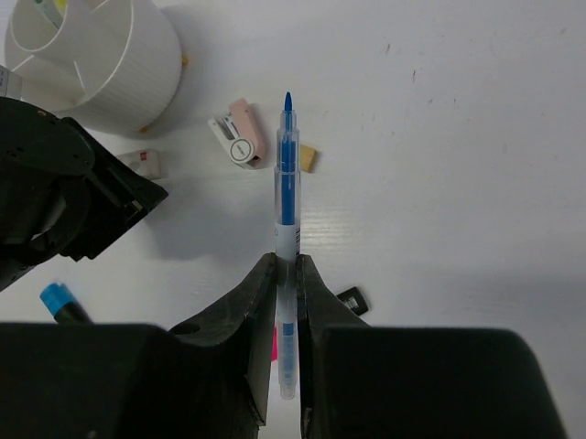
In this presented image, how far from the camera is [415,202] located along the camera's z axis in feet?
1.034

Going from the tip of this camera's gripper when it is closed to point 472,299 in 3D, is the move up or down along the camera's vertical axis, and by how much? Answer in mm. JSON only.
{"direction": "down", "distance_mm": 50}

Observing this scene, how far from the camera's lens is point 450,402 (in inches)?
1.16

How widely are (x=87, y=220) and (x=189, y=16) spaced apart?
0.847 feet

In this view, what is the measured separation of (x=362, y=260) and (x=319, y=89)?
0.555ft

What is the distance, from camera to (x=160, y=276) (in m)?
0.379

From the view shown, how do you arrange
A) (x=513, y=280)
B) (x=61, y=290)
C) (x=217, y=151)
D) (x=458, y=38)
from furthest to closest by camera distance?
(x=61, y=290) > (x=217, y=151) > (x=458, y=38) > (x=513, y=280)

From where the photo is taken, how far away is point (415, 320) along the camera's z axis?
30.7cm

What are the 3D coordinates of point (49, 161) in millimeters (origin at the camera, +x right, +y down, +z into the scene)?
(-122, -27, 173)

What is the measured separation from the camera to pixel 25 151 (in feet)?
0.541

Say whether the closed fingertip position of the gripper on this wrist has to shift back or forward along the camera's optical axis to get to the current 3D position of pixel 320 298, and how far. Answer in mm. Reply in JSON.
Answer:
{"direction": "back", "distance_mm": 55}

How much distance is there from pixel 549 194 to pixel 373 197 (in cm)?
14.1

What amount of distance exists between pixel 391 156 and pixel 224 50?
212 millimetres

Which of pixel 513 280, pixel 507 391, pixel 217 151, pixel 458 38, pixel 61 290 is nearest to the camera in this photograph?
pixel 507 391

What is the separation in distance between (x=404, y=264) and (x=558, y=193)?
0.134 m

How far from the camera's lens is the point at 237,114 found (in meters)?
0.345

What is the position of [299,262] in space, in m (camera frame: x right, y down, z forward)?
(0.000, 0.016, 0.130)

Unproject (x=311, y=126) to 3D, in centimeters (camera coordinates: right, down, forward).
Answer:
(1.0, -8.7, 34.8)

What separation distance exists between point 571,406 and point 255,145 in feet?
1.094

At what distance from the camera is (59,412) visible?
0.096 ft

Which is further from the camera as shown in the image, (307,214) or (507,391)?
(307,214)

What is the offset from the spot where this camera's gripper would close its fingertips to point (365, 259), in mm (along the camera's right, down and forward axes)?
(64, 19, 174)

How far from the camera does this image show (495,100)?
0.998 feet

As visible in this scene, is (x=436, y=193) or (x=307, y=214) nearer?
(x=436, y=193)

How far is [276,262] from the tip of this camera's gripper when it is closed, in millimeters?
17

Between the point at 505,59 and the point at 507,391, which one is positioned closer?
the point at 507,391

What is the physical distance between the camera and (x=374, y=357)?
0.032 metres
